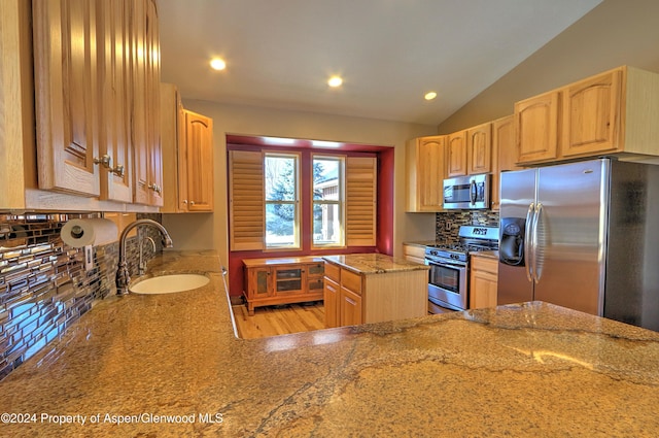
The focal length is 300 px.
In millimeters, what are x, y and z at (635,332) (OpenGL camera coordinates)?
(978, -361, -967)

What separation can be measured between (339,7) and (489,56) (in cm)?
178

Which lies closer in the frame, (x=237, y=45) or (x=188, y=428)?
(x=188, y=428)

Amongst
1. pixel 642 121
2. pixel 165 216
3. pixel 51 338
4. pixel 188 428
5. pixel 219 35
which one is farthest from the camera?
pixel 165 216

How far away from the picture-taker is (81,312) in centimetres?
114

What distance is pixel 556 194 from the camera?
7.55 ft

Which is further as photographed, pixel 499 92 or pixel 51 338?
pixel 499 92

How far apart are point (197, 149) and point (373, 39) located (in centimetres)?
195

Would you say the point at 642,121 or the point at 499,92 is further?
the point at 499,92

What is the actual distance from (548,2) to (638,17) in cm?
69

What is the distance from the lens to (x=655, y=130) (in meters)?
2.17

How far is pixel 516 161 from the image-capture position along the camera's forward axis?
2863mm

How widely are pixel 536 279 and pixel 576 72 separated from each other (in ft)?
6.79

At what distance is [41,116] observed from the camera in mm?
422

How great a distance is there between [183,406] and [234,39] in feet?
9.35

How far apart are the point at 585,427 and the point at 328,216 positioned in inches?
170

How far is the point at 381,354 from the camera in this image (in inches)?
30.6

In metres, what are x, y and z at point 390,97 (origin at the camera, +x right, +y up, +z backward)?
(0.75, 1.48, -3.70)

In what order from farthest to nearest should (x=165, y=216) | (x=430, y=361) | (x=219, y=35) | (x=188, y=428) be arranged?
(x=165, y=216)
(x=219, y=35)
(x=430, y=361)
(x=188, y=428)

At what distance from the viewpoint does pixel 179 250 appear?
3.39 meters

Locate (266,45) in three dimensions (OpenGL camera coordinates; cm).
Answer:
(-57, 155, -271)

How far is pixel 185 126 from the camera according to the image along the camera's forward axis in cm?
276

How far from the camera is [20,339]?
749 millimetres
